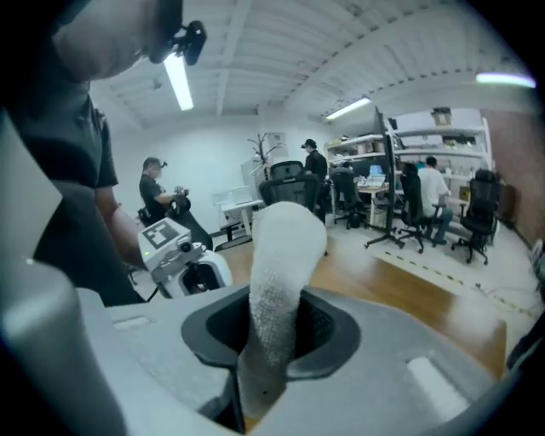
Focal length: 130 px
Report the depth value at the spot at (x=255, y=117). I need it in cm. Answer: 259.2 cm or so.
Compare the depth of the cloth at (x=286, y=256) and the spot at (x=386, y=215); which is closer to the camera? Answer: Should be the cloth at (x=286, y=256).
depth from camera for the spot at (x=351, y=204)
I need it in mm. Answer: The camera is 2084 mm from the spot at (x=351, y=204).
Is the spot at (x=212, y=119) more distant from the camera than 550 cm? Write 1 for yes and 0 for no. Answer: 0
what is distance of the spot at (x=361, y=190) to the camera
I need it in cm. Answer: About 195.6 cm from the camera.
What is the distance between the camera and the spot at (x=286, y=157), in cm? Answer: I'd say 288.3 cm.
